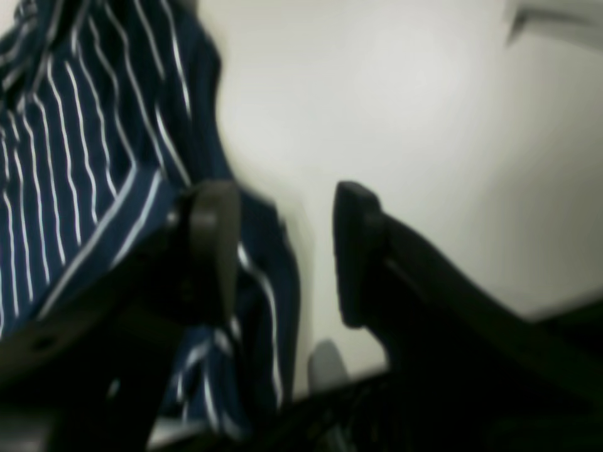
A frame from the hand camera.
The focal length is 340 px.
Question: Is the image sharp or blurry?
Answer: Rather blurry and soft

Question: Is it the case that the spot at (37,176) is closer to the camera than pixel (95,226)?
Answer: no

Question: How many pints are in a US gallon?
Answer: 8 pints

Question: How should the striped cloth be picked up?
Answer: Pinch a raised fold gently between the fingertips and lift slowly so it doesn't snag or slip.

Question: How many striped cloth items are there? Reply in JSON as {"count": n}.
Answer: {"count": 1}

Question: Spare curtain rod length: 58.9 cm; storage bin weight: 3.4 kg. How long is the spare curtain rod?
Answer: The spare curtain rod is 58.9 cm long.

